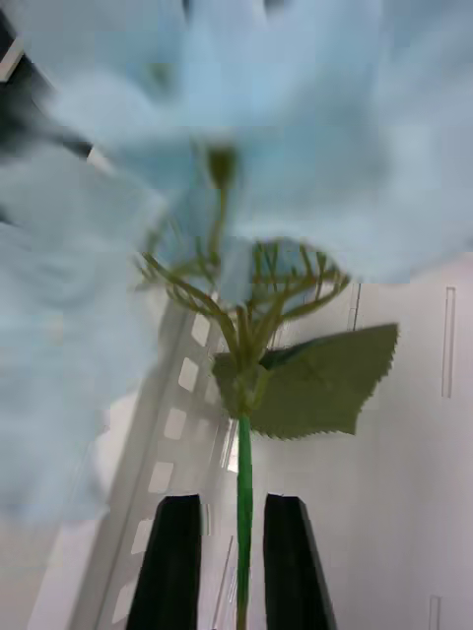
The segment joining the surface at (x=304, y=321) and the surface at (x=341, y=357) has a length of 0.036m.
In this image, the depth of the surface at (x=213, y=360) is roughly 0.229m.
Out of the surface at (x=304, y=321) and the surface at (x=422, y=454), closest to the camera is the surface at (x=422, y=454).
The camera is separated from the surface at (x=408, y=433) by 0.229m.
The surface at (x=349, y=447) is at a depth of 0.232m.
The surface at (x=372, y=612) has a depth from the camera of 0.202m.
